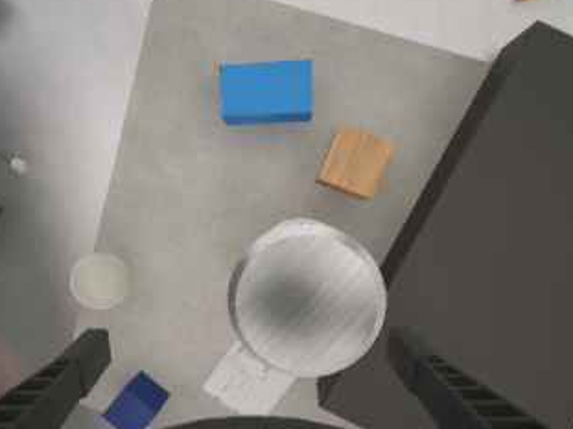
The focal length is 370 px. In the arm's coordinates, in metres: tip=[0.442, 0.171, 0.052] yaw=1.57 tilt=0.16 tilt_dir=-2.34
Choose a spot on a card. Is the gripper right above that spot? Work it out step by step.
Card: pixel (247, 383)
Spot straight below the gripper: (252, 336)
Gap right in the image: about -0.016 m
Gap up in the image: about -0.081 m
Image right, in the arm's axes = (cos(yaw), sin(yaw)) = (cos(1.57), sin(1.57)) = (0.001, 1.000)
Image up, in the arm's axes = (-sin(yaw), cos(yaw)) = (-1.000, 0.001)
Move = gap right * image right + gap up * image up = -0.016 * (0.001, 1.000) + (-0.081) * (-1.000, 0.001) = (0.081, -0.016) m
New position = tip + move = (0.442, 0.171) + (0.081, -0.016) = (0.523, 0.155) m
Length of the move = sqrt(0.081^2 + (-0.016)^2) = 0.083 m
Lined up (within 0.02 m)? 0.083 >= 0.02, so no
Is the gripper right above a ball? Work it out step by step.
Ball: pixel (100, 280)
Spot straight below the gripper: (252, 336)
Gap right in the image: about -0.111 m
Gap up in the image: about 0.006 m
Image right, in the arm's axes = (cos(yaw), sin(yaw)) = (cos(1.57), sin(1.57)) = (0.001, 1.000)
Image up, in the arm's axes = (-sin(yaw), cos(yaw)) = (-1.000, 0.001)
Move = gap right * image right + gap up * image up = -0.111 * (0.001, 1.000) + 0.006 * (-1.000, 0.001) = (-0.006, -0.111) m
New position = tip + move = (0.442, 0.171) + (-0.006, -0.111) = (0.436, 0.060) m
Length of the move = sqrt((-0.006)^2 + (-0.111)^2) = 0.111 m
Lined up (within 0.02 m)? 0.111 >= 0.02, so no
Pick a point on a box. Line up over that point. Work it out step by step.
Box: pixel (544, 238)
Spot straight below the gripper: (252, 336)
Gap right in the image: about 0.164 m
Gap up in the image: about 0.037 m
Image right, in the arm's axes = (cos(yaw), sin(yaw)) = (cos(1.57), sin(1.57)) = (0.001, 1.000)
Image up, in the arm's axes = (-sin(yaw), cos(yaw)) = (-1.000, 0.001)
Move = gap right * image right + gap up * image up = 0.164 * (0.001, 1.000) + 0.037 * (-1.000, 0.001) = (-0.037, 0.164) m
New position = tip + move = (0.442, 0.171) + (-0.037, 0.164) = (0.405, 0.335) m
Length of the move = sqrt((-0.037)^2 + 0.164^2) = 0.168 m
Lined up already (within 0.02 m)? 0.168 >= 0.02, so no
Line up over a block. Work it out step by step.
Block: pixel (354, 162)
Spot straight below the gripper: (252, 336)
Gap right in the image: about 0.053 m
Gap up in the image: about 0.081 m
Image right, in the arm's axes = (cos(yaw), sin(yaw)) = (cos(1.57), sin(1.57)) = (0.001, 1.000)
Image up, in the arm's axes = (-sin(yaw), cos(yaw)) = (-1.000, 0.001)
Move = gap right * image right + gap up * image up = 0.053 * (0.001, 1.000) + 0.081 * (-1.000, 0.001) = (-0.081, 0.053) m
New position = tip + move = (0.442, 0.171) + (-0.081, 0.053) = (0.361, 0.224) m
Length of the move = sqrt((-0.081)^2 + 0.053^2) = 0.097 m
Lined up already (within 0.02 m)? 0.097 >= 0.02, so no
